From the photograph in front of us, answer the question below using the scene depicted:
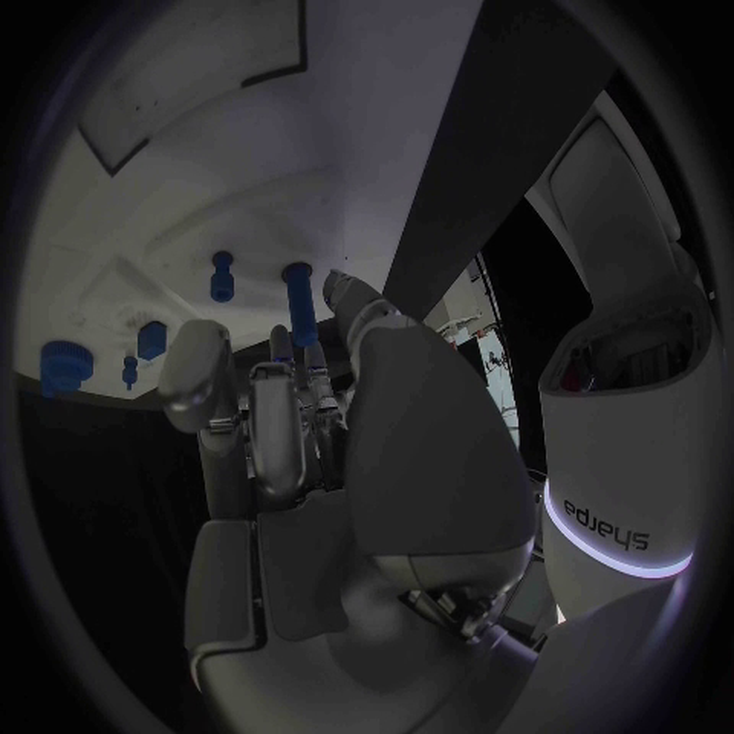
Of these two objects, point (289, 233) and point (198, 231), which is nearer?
point (198, 231)

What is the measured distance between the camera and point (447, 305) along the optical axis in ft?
4.92

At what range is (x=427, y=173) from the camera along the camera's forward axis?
0.328 feet

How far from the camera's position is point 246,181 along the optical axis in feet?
0.22

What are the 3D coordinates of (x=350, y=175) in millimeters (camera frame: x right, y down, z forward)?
(-5, -78, 88)

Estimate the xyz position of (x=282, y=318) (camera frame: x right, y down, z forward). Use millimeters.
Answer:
(-77, -36, 189)

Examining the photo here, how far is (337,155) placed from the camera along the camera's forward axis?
2.98 inches

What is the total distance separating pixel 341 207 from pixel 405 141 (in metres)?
0.04

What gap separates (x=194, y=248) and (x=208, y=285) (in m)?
0.03

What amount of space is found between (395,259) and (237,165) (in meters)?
0.14

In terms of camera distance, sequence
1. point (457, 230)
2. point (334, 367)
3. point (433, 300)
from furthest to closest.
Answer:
point (334, 367)
point (433, 300)
point (457, 230)

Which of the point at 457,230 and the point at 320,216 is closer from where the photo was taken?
the point at 320,216

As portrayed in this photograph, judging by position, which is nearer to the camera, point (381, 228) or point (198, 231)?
point (198, 231)

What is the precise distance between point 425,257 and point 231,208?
6.85 inches

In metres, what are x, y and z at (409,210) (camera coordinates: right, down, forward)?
(0.033, -0.087, 0.126)

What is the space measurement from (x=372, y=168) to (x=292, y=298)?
76 millimetres

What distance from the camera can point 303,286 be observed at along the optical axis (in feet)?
0.41

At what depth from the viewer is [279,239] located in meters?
0.10

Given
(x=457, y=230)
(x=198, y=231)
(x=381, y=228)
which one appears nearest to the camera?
(x=198, y=231)

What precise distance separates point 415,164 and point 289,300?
0.327 ft

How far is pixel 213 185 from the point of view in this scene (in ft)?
0.20

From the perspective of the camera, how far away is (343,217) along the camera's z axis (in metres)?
0.10

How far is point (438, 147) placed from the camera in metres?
0.09
